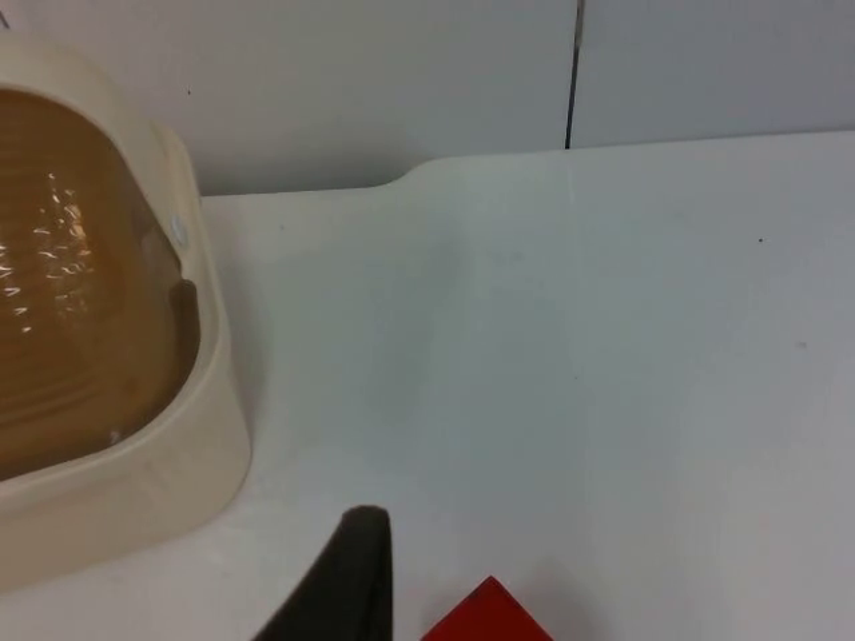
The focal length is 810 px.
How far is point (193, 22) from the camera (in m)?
0.58
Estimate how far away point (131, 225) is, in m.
0.39
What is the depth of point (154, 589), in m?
0.48
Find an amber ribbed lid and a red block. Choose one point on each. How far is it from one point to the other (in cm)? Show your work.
Amber ribbed lid: at (99, 321), depth ≈ 37.4 cm
Red block: at (488, 614), depth ≈ 41.0 cm
Offset in the image plane ≈ 23.2 cm
Depth offset = 41.0 − 37.4 = 3.6 cm
Straight-line distance = √(offset in the image plane² + depth offset²) = √(23.2² + 3.6²) = 23.5 cm
